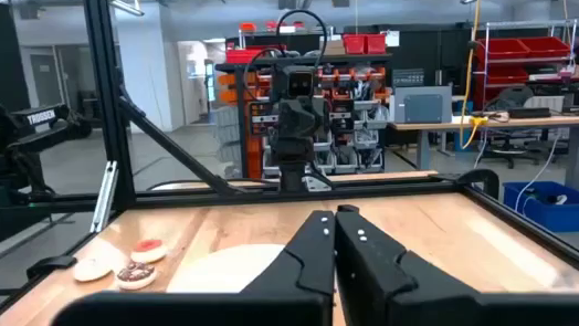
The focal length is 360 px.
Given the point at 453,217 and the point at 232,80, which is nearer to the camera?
the point at 453,217

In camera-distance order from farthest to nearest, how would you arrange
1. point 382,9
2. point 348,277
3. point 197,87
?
point 197,87 → point 382,9 → point 348,277

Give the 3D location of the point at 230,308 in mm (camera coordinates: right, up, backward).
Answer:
(-6, -14, -35)

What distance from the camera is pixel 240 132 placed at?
2567 mm

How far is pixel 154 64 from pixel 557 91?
4720 millimetres

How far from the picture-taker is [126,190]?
760 millimetres

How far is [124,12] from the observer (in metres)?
4.866

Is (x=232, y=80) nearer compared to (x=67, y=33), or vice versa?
(x=232, y=80)

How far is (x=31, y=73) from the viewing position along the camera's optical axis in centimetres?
465.5

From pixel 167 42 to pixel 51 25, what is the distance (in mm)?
1409

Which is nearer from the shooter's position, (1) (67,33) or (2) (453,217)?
(2) (453,217)

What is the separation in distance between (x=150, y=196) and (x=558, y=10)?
5.748 m

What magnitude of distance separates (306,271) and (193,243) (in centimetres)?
57.3

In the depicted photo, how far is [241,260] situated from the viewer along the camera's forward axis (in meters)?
0.496

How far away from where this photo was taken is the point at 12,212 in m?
0.768

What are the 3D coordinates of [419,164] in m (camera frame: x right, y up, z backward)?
(0.957, -0.007, -2.607)

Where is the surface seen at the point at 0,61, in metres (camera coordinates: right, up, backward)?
(-1.909, 0.673, -2.374)

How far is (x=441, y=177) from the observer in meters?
0.811

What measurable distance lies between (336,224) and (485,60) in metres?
3.926

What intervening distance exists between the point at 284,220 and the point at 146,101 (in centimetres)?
490.3

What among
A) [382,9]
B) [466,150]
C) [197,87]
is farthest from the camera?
[197,87]

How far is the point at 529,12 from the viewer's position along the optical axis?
15.008 ft

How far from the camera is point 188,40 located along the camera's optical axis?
4928 mm
